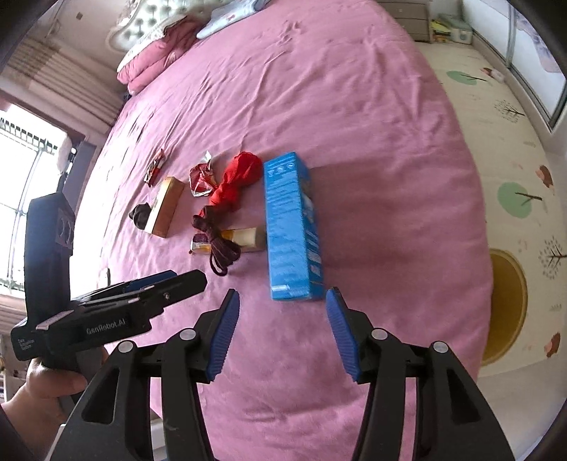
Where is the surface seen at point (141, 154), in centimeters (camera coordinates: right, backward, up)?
(-48.5, -59.7, 28.8)

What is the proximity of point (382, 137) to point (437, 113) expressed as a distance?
0.115 m

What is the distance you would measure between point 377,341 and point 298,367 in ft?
0.633

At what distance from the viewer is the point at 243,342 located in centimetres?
26.7

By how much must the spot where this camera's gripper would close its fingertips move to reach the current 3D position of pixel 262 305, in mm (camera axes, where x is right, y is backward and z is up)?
(-27, -141, -49)

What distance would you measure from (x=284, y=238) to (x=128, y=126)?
1253mm

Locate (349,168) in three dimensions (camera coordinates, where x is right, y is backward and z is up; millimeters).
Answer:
(88, -267, 92)

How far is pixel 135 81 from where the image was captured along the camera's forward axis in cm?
102.4

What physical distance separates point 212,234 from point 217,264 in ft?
0.131

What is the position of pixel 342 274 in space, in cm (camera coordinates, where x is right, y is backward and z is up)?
(6.8, -24.0, -4.1)

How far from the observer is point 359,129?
274 mm

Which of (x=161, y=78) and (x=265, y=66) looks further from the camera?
(x=161, y=78)

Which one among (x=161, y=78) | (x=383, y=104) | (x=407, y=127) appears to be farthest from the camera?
(x=161, y=78)

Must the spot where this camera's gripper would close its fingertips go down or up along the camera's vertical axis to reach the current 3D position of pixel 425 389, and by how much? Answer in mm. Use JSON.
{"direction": "down", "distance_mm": 19}

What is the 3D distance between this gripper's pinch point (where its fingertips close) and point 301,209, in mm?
122

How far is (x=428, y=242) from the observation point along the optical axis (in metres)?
0.207

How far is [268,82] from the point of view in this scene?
1.264 ft

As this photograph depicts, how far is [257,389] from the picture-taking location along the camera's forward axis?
9.38 inches

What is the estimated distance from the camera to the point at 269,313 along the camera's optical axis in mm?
263

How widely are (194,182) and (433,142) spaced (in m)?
0.398

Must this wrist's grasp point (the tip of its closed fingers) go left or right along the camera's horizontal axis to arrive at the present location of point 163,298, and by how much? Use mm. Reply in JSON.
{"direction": "left", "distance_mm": 80}

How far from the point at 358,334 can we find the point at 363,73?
1.363ft

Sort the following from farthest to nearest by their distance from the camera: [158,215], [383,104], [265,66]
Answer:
[265,66] > [158,215] > [383,104]

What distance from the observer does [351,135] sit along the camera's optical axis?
0.277 metres

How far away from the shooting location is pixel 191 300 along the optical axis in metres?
0.325

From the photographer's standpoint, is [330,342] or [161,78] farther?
[161,78]
